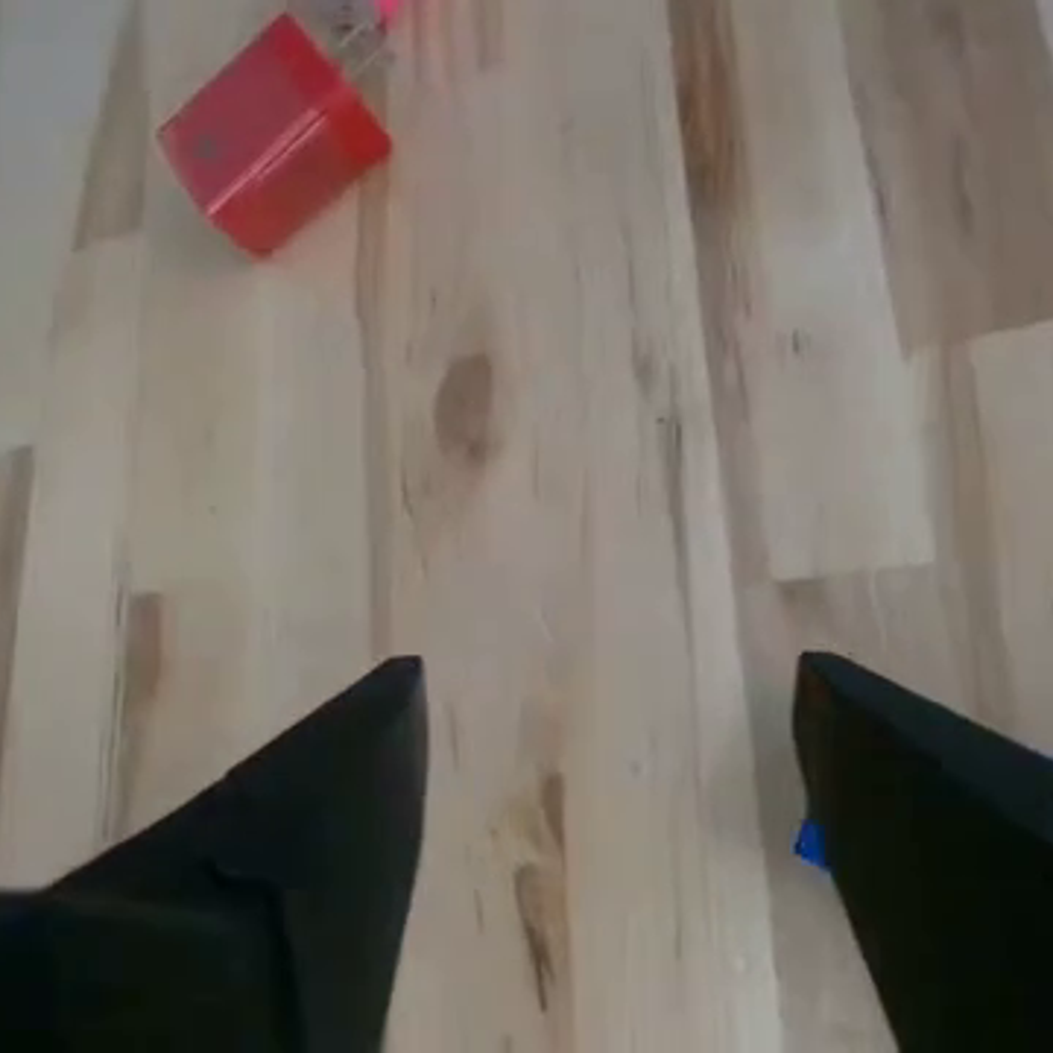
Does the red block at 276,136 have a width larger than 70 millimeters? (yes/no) no
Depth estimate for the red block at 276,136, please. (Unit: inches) 10.5 inches
